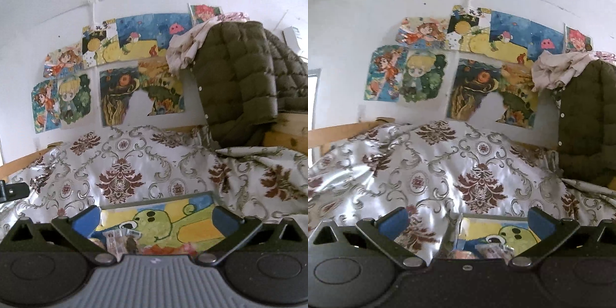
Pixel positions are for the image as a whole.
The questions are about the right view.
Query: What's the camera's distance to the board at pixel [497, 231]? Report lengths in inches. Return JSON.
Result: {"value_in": 18.4}
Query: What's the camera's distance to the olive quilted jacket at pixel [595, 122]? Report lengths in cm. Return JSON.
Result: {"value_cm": 64.4}
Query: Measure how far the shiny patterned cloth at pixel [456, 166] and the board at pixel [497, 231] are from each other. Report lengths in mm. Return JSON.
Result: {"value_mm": 253}
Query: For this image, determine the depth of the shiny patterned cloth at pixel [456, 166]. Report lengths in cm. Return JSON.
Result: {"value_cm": 61.7}
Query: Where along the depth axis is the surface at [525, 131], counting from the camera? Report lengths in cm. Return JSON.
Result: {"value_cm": 108.8}
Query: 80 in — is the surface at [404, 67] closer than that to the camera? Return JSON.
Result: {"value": true}
